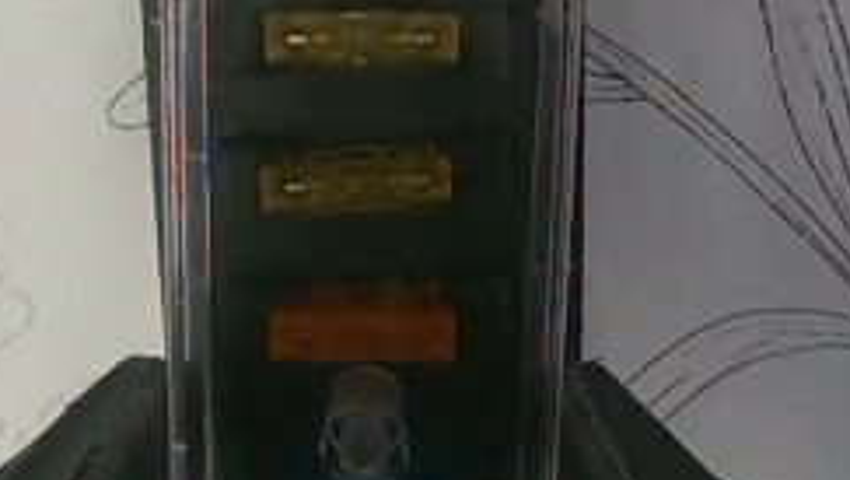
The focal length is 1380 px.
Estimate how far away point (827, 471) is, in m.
0.186
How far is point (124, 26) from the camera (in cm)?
17.1
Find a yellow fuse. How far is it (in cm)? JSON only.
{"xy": [302, 36], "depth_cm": 13.7}
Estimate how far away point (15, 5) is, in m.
0.170
